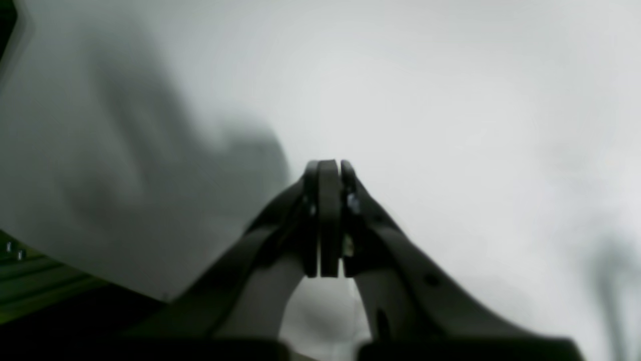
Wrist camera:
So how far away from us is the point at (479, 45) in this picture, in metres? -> ~0.146 metres.
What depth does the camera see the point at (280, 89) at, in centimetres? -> ~18.1 centimetres.
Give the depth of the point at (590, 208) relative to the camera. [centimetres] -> ~13.1 centimetres.
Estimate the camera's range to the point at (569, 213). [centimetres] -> ~13.4 centimetres.
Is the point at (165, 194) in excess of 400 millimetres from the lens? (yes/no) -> No.
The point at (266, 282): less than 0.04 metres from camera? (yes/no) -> No.
